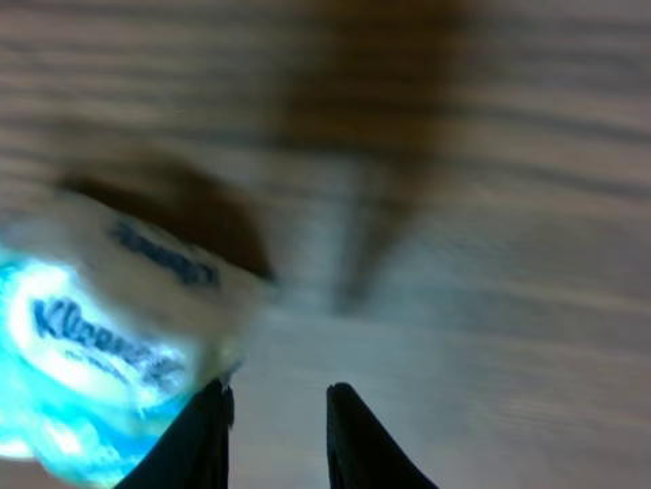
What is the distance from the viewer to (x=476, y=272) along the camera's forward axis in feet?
0.325

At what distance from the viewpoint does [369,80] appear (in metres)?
0.077

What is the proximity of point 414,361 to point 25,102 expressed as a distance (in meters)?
0.107

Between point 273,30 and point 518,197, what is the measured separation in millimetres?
55

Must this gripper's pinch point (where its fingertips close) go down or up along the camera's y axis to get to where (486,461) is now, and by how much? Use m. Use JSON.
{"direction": "down", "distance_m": 0.032}

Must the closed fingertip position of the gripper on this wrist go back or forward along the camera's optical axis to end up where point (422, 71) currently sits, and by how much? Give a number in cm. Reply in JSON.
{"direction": "back", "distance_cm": 1.9}

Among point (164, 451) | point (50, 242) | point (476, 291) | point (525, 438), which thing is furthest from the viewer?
point (525, 438)

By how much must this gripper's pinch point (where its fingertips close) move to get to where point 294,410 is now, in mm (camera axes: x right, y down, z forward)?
(-1, 16, 39)

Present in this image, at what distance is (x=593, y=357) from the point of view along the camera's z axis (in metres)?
0.111

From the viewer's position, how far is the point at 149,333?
81 mm

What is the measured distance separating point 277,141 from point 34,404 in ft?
0.247

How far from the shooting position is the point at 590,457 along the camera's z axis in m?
0.134

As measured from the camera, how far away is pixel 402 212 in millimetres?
92

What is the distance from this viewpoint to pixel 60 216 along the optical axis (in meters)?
0.086

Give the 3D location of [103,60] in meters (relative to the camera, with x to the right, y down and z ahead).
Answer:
(-0.041, -0.034, 0.077)

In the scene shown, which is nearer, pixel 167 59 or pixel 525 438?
pixel 167 59

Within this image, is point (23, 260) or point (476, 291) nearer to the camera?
point (23, 260)

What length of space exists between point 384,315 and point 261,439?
0.069 meters

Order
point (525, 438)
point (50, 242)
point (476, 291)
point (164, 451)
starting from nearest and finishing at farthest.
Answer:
point (164, 451)
point (50, 242)
point (476, 291)
point (525, 438)

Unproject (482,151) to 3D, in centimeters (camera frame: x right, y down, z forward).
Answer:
(2.9, -1.7, 8.3)

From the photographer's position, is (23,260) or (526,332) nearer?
(23,260)

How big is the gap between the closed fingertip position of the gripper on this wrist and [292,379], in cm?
3.1

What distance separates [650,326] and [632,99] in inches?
2.17

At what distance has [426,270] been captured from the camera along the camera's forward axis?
100mm

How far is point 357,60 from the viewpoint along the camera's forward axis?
7.6cm

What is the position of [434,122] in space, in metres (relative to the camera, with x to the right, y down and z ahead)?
(0.019, -0.022, 0.081)

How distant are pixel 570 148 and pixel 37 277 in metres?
0.102
